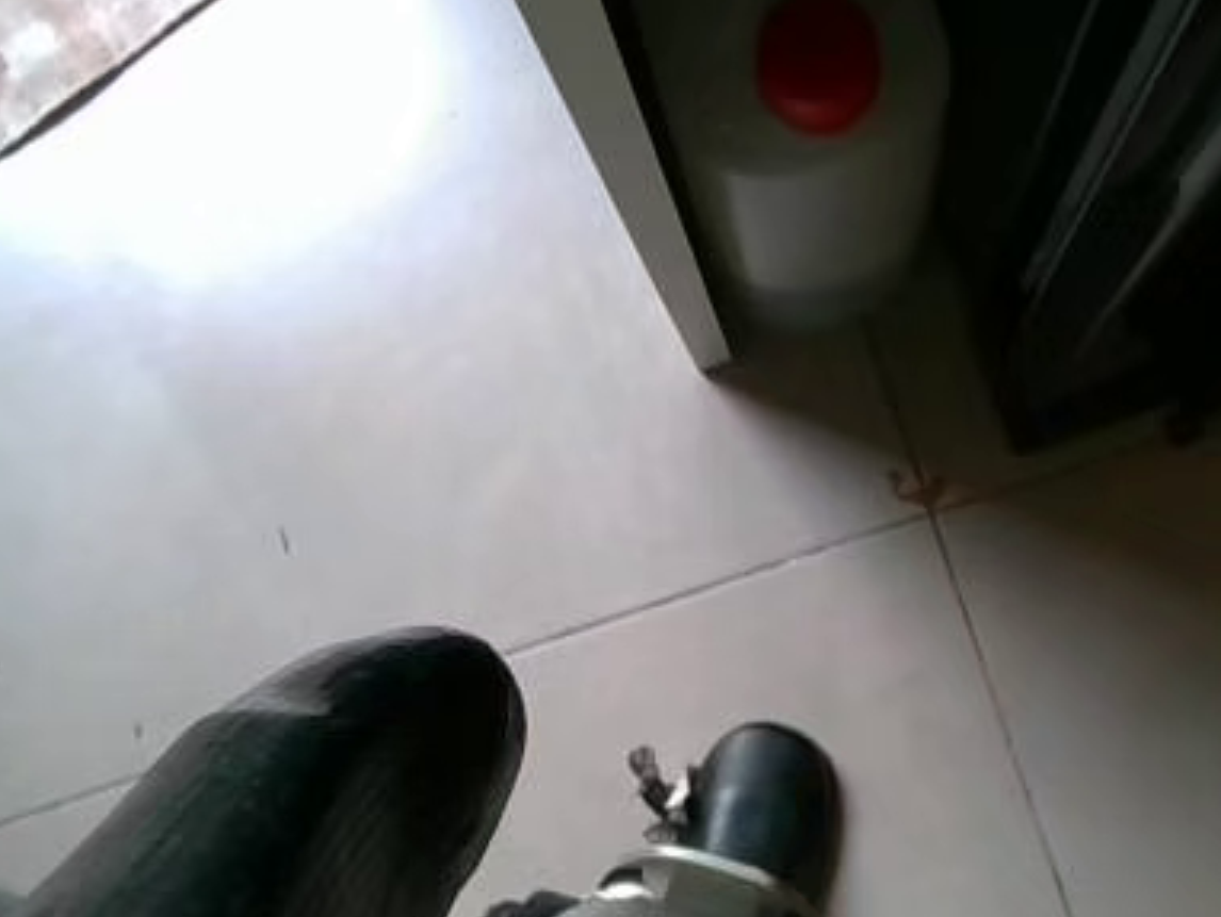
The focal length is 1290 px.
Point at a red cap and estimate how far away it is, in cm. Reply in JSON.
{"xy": [797, 81], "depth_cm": 43.5}
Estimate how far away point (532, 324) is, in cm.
67.5
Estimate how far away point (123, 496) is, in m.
0.686
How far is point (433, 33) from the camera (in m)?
0.690
